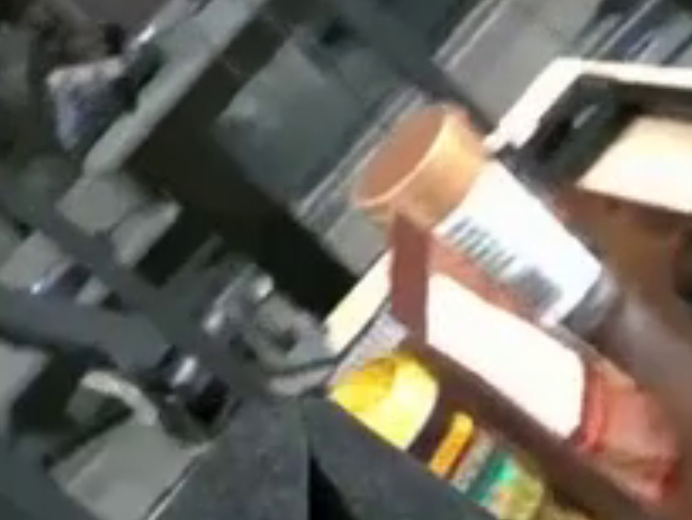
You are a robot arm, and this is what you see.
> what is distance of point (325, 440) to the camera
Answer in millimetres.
94 millimetres
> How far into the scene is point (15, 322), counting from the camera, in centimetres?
85.6 centimetres
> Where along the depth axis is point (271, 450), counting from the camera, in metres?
0.090 metres
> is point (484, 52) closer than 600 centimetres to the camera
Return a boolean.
true
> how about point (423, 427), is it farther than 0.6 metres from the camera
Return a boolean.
false
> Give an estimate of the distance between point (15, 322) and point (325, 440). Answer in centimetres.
80.8 centimetres
